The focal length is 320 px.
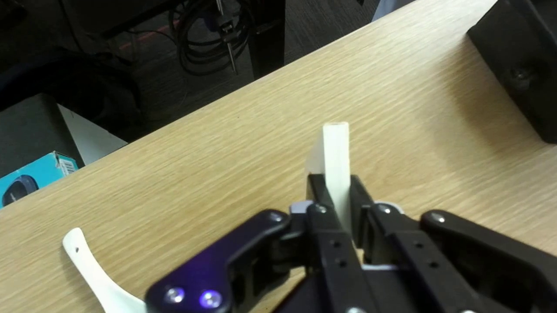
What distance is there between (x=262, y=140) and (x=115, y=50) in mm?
1130

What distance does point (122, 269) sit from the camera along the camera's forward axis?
26.8cm

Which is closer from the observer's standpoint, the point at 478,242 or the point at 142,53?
the point at 478,242

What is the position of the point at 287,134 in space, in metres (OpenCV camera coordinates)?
(0.008, -0.022, 0.296)

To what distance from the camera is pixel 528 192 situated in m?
0.284

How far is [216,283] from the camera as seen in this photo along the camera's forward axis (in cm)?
8.8

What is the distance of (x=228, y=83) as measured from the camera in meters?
1.178

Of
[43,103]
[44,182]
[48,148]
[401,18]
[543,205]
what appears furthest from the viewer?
[43,103]

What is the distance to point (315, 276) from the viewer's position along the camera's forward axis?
0.300 ft

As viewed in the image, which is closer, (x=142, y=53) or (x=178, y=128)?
(x=178, y=128)

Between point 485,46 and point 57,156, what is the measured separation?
1.826 feet

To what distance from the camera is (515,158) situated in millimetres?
290

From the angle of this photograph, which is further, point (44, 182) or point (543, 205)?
point (44, 182)

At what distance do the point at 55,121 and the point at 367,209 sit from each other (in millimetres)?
606

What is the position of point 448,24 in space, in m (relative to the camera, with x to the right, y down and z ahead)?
(0.170, -0.133, 0.318)

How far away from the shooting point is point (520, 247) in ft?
0.339

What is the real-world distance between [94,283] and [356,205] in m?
0.231

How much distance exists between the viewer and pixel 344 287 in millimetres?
77

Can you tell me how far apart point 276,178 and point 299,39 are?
1057mm

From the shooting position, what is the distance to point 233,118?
29.9 cm

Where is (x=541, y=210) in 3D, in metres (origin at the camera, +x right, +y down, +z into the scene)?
(0.230, 0.046, 0.280)

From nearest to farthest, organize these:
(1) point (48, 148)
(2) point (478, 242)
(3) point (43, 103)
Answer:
(2) point (478, 242) → (1) point (48, 148) → (3) point (43, 103)

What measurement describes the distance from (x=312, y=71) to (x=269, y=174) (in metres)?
0.110
